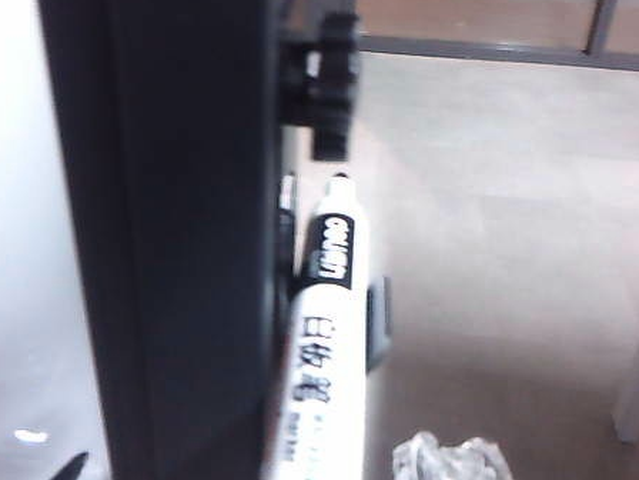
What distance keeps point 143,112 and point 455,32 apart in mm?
2785

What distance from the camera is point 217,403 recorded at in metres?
0.128

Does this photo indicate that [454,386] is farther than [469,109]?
No

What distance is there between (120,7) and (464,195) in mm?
1832

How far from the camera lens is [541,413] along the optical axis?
125.1cm

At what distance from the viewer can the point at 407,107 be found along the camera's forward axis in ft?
7.724

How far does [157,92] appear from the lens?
0.093m

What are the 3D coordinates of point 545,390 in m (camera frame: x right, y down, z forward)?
(0.441, 0.292, 1.294)

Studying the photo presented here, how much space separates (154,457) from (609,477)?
1197 mm

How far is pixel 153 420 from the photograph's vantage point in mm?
133

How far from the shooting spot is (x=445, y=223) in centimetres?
174.2

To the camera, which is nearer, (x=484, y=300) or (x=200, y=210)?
(x=200, y=210)

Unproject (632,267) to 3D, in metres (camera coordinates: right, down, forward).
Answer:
(0.764, 0.067, 1.609)

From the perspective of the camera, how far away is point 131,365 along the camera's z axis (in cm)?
12.6

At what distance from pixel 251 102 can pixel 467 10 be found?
9.053 feet

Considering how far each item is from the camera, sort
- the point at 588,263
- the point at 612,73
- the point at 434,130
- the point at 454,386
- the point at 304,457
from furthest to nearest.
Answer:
the point at 612,73
the point at 434,130
the point at 588,263
the point at 454,386
the point at 304,457

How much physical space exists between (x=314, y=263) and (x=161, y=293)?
0.106 feet

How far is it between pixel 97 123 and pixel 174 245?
2.4 cm

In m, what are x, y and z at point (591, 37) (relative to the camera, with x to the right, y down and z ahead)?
(1.091, -0.812, 2.595)

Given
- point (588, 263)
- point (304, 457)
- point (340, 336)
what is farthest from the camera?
point (588, 263)

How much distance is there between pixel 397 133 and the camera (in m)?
2.185

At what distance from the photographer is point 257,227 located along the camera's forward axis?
0.341 ft
